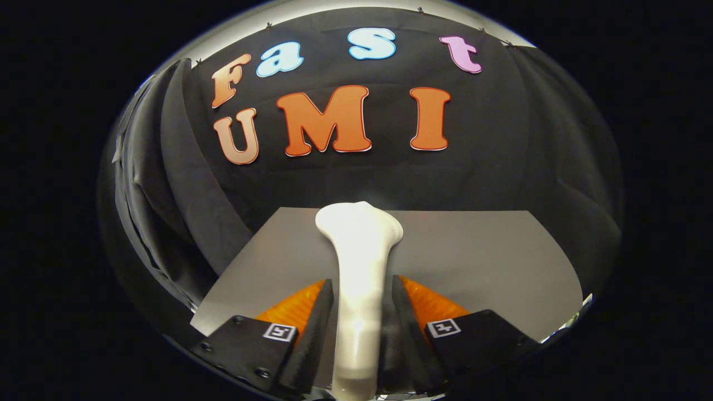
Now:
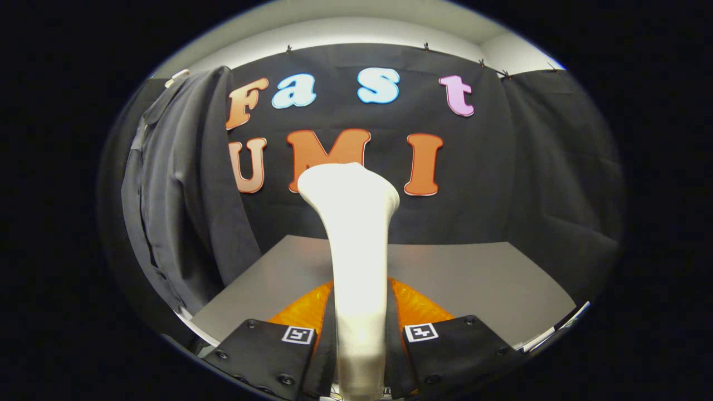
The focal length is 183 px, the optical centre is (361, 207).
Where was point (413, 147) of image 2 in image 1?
[417, 101]
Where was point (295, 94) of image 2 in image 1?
[280, 61]
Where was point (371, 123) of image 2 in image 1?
[367, 79]
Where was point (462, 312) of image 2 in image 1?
[478, 304]
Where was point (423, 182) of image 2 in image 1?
[431, 136]
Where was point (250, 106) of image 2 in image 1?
[235, 80]
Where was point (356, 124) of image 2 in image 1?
[351, 81]
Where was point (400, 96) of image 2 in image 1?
[398, 51]
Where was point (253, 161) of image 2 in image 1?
[245, 132]
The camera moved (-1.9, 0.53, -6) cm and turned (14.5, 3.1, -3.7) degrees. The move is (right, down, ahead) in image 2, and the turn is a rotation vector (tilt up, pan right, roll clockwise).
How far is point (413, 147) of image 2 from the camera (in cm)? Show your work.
Match in image 1: (417, 101)
Lens distortion: too large to triangulate
Depth ≈ 76.2 cm
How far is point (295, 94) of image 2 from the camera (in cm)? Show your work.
Match in image 1: (280, 61)
Lens distortion: too large to triangulate
Depth ≈ 67.9 cm
